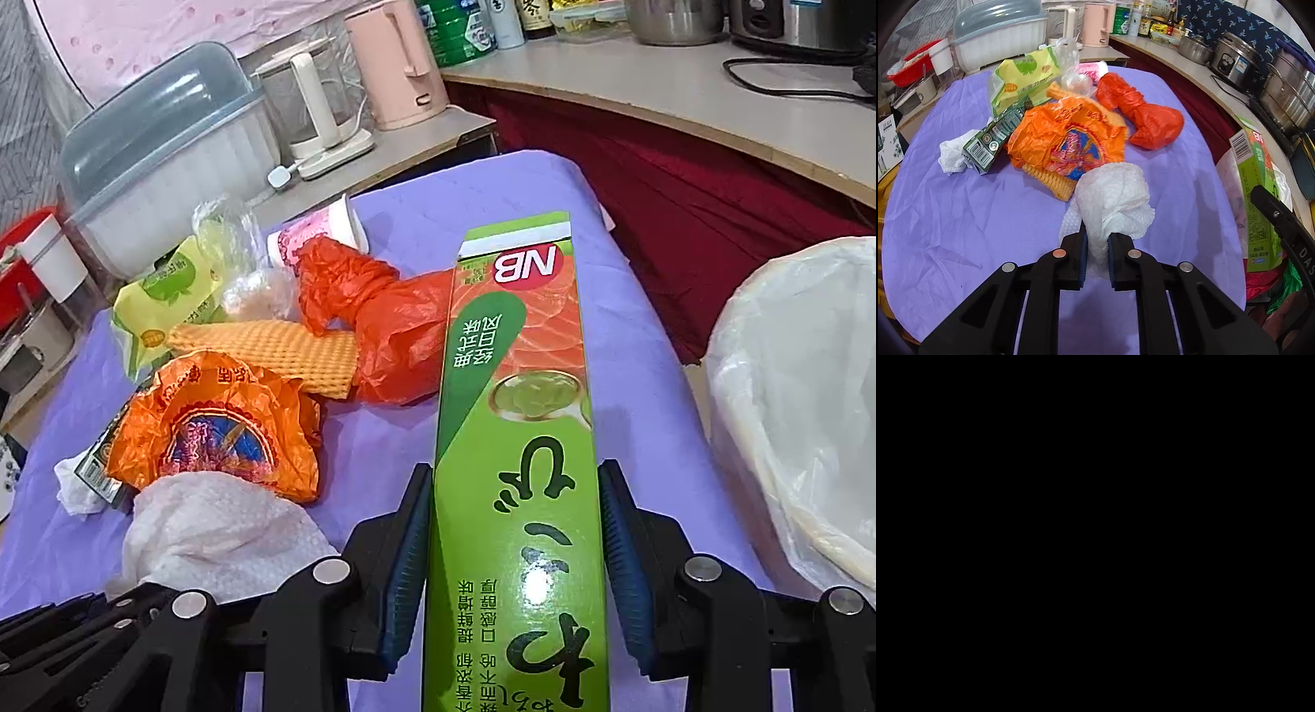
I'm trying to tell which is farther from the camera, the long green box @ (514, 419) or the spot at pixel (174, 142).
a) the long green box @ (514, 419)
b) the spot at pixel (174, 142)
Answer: b
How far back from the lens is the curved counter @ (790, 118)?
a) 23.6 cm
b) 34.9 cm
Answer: b
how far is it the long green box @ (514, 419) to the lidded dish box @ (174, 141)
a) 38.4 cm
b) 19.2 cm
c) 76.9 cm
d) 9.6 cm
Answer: c
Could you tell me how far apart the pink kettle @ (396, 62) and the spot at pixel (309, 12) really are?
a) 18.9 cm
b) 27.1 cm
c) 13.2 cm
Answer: b
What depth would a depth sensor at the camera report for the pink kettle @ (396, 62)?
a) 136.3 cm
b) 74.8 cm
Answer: b
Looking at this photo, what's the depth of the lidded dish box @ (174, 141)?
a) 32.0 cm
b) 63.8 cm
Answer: b
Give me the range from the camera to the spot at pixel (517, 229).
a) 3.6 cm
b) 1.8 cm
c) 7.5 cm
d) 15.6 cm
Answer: d
